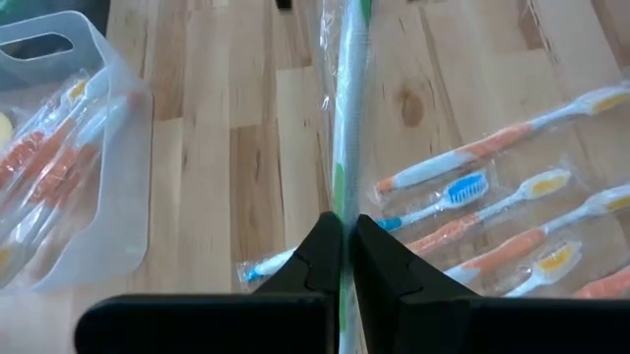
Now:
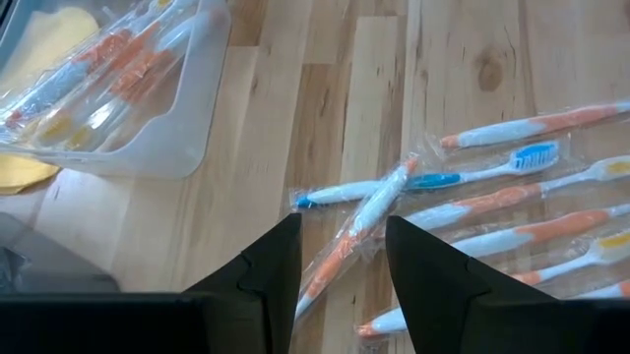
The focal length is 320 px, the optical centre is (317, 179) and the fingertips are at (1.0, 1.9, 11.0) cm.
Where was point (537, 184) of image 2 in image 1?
[475, 214]
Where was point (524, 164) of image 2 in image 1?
[457, 198]
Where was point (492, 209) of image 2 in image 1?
[438, 248]
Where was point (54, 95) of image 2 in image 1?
out of view
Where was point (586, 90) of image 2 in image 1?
[501, 111]
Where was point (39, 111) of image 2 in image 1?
out of view
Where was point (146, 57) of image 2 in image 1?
[64, 157]
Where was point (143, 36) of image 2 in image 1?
[56, 136]
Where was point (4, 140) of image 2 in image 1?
out of view
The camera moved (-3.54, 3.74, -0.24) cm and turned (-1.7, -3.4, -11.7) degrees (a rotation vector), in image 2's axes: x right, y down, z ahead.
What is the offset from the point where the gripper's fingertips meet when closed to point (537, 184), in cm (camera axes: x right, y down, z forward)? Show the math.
In image 1: (475, 214)
Lens distortion: small
Corrected for the turn = (475, 214) rotated by (1.7, 3.4, 11.7) degrees = (489, 239)
Shift in y = 239 - 184 = 55 px
Pixels from centre = 239 - 179 = 60 px
Depth = (focal length * move down - pixels from centre * move ahead) / shift = (320 * 3.74 - 60 * (-0.24)) / 55 = (1196.8 - (-14.4)) / 55 = 1211.2 / 55 = 22.0 cm
Right of the camera ≈ 15.4 cm
Down from the camera ≈ 0.3 cm
From the fingertips = (right, down, depth) - fingertips = (15.4, 0.3, 22.0) - (1.0, 1.9, 11.0) = (14.4, -1.6, 11.0) cm
Would closing now pinch that exact spot? no
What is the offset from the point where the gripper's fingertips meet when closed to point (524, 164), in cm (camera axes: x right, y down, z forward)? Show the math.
In image 1: (457, 198)
Lens distortion: small
Corrected for the turn = (457, 198) rotated by (1.7, 3.4, 11.7) degrees = (474, 220)
Shift in y = 220 - 164 = 56 px
Pixels from centre = 220 - 179 = 41 px
Depth = (focal length * move down - pixels from centre * move ahead) / shift = (320 * 3.74 - 41 * (-0.24)) / 56 = (1196.8 - (-9.84)) / 56 = 1206.64 / 56 = 21.5 cm
Right of the camera = (x - centre x) * depth / focal length = (524 - 317) * 21.5 / 320 = 13.9 cm
Down from the camera = (y - centre y) * depth / focal length = (164 - 179) * 21.5 / 320 = -1.0 cm
From the fingertips = (right, down, depth) - fingertips = (13.9, -1.0, 21.5) - (1.0, 1.9, 11.0) = (12.9, -2.9, 10.5) cm
Would closing now pinch that exact spot? no
